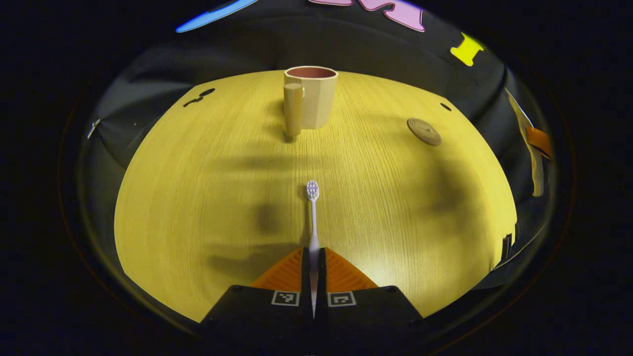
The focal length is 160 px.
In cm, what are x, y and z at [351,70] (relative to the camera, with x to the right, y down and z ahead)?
(12.0, -43.3, 40.3)

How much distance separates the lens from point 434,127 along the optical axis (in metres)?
0.295

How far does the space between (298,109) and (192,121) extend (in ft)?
0.844

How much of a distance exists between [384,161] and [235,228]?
22.0cm

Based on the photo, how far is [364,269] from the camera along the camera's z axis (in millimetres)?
140

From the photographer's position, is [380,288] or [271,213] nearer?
[380,288]

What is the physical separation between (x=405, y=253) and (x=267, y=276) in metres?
0.155

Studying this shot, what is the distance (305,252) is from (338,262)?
3.1 centimetres

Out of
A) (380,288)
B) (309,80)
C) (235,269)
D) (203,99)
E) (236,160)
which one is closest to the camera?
(380,288)

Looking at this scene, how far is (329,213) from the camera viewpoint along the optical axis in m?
0.171

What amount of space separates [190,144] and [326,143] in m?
0.235

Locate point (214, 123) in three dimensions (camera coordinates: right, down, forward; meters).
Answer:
(-0.189, -0.124, 0.232)

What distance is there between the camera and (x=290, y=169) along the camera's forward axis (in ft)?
0.640

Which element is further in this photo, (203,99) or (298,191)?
(203,99)

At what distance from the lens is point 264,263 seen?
0.446 feet

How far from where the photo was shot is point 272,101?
0.273m

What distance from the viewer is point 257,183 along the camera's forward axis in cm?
18.1

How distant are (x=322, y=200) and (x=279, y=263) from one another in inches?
3.71

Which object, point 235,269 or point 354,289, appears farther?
point 235,269

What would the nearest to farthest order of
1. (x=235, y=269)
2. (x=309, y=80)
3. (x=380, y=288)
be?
1. (x=380, y=288)
2. (x=235, y=269)
3. (x=309, y=80)

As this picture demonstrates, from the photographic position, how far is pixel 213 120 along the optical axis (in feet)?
0.774

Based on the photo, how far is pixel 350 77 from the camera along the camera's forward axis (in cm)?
38.1

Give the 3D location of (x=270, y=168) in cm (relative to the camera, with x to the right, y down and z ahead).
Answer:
(-5.7, -2.1, 19.3)
